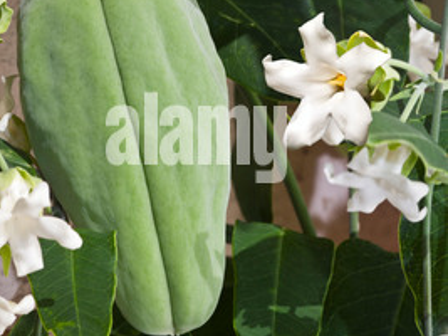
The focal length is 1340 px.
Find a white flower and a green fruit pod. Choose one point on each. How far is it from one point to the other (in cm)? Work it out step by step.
White flower: pixel (326, 88), depth ≈ 29.6 cm
Green fruit pod: pixel (130, 120), depth ≈ 30.7 cm
Difference across the image ≈ 4.5 cm
Depth difference = 30.7 − 29.6 = 1.1 cm
Total distance = √(difference across the image² + depth difference²) = √(4.5² + 1.1²) = 4.6 cm
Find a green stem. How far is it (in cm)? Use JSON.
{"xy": [289, 172], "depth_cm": 40.3}
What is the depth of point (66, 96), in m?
0.306
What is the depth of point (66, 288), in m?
0.324
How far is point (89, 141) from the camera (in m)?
0.306
